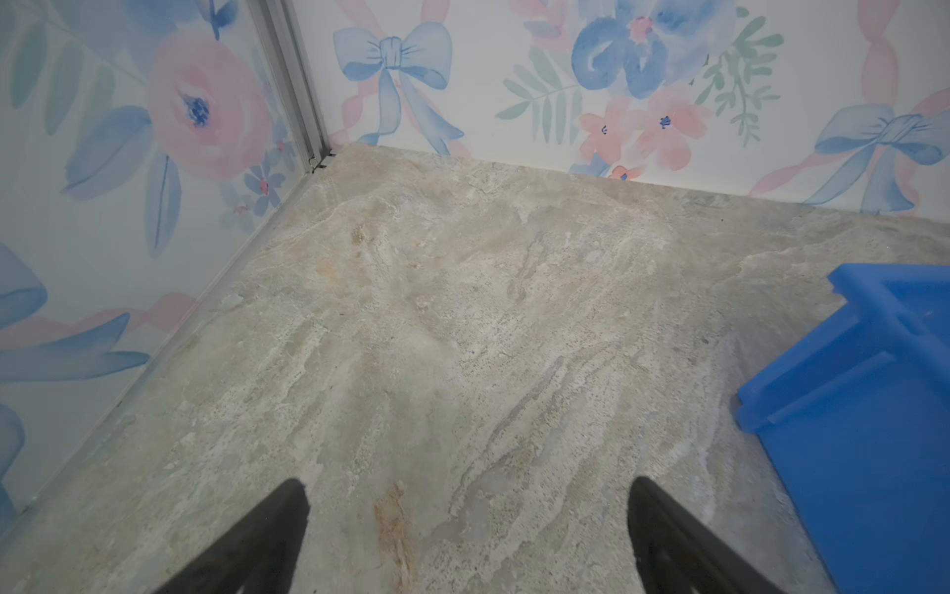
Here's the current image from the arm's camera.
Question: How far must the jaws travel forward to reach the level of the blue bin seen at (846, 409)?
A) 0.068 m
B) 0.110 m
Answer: A

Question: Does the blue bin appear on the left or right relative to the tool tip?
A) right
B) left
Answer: A

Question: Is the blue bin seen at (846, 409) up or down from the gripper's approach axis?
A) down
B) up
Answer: A

